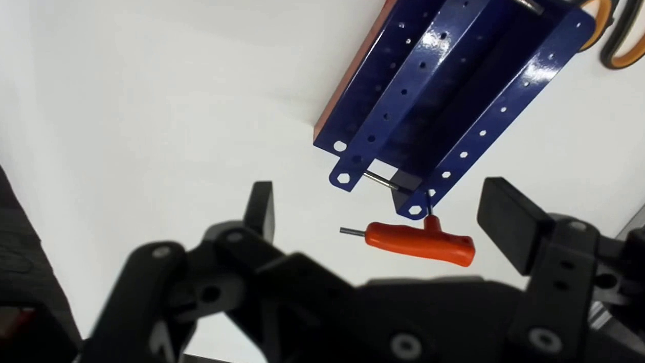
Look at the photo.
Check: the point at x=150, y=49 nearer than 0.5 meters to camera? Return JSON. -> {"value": true}
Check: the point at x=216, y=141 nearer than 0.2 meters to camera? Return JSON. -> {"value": false}
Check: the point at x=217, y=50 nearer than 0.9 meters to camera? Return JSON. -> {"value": true}
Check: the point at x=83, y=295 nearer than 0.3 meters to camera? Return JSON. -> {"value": false}
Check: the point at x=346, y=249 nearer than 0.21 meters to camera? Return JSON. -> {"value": false}
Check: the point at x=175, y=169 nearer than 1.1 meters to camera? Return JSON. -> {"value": true}
